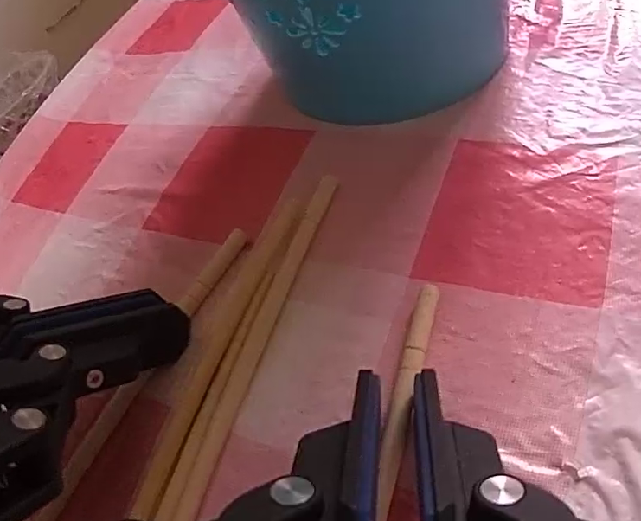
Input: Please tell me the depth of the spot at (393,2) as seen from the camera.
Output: Maybe 146 mm.
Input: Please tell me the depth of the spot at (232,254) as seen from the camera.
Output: Maybe 176 mm.
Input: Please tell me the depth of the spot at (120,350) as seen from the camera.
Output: Maybe 135 mm.
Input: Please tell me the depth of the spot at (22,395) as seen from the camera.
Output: Maybe 100 mm.
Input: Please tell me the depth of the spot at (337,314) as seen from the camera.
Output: Maybe 150 mm.
